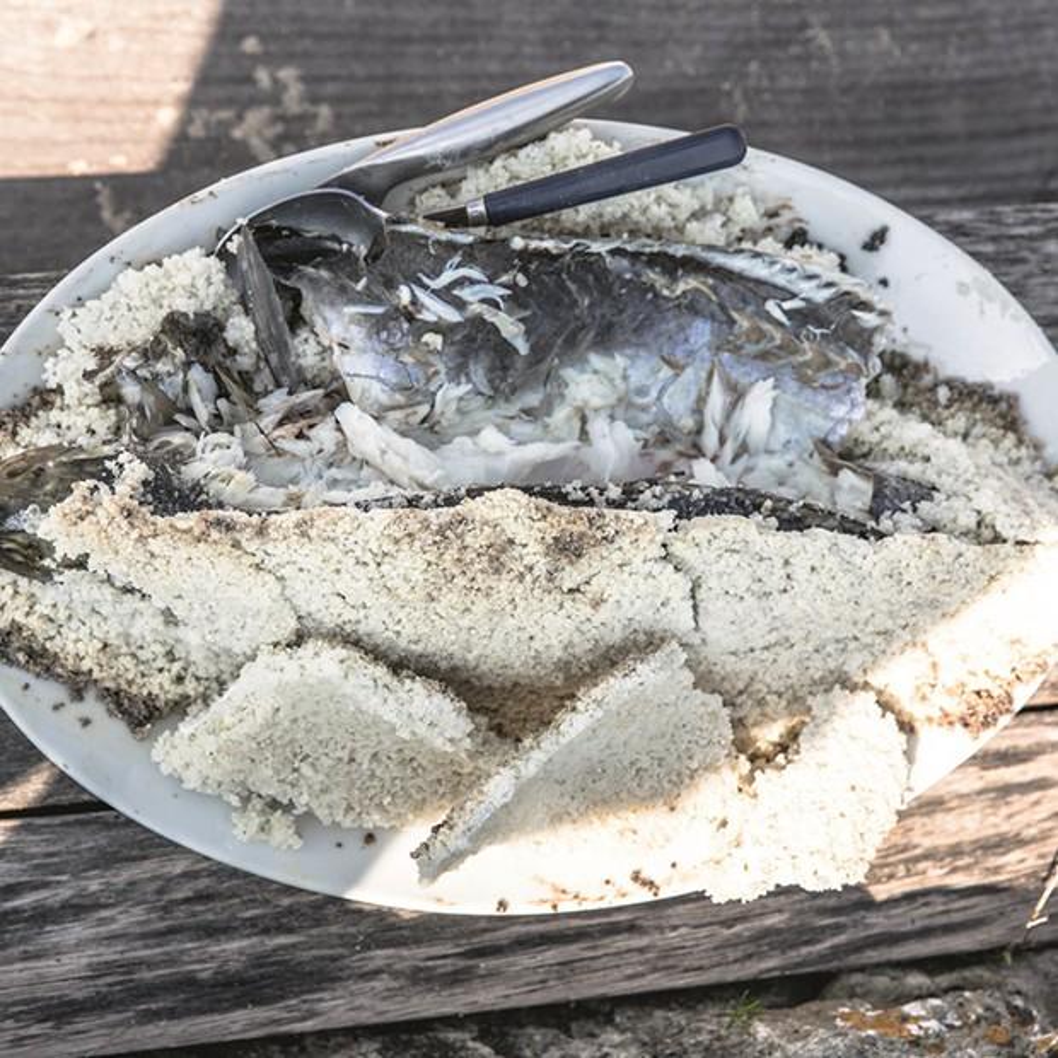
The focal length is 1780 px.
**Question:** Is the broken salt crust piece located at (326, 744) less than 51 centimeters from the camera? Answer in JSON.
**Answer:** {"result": false}

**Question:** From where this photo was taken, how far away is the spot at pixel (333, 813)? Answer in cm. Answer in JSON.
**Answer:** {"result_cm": 66.3}

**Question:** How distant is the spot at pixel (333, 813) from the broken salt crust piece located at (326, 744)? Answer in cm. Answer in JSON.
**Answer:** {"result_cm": 3.1}

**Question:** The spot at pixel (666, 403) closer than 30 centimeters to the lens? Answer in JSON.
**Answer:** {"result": false}

